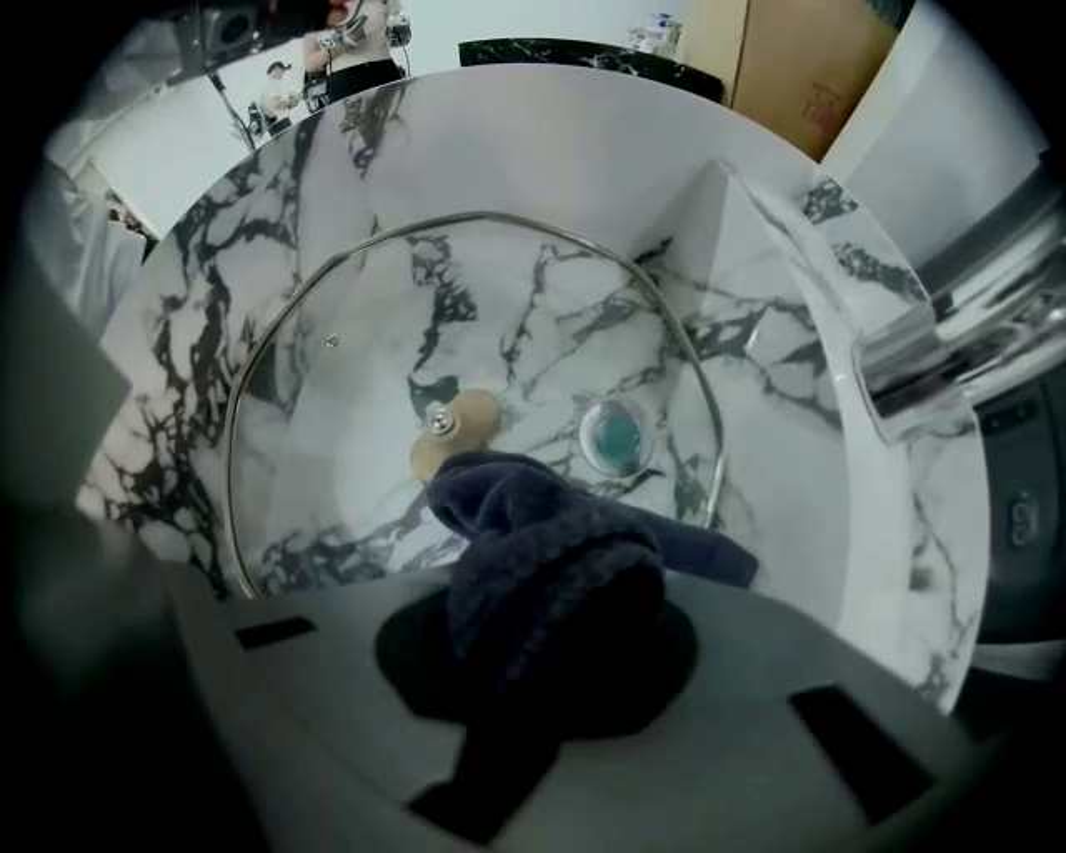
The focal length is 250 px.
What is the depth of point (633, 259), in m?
0.231
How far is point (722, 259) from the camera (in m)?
0.123
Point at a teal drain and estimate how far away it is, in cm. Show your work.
Pixel: (612, 435)
Endpoints: (609, 398), (622, 479)
Size in the image = sqrt((622 - 609)**2 + (479 - 398)**2) = 82 px
Actual size ~ 6.1 cm
Depth = focal length * actual size / size in the image = 250 * 6.1 / 82 = 18.6 cm
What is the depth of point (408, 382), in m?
0.185
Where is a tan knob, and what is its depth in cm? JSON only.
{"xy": [450, 428], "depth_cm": 16.7}
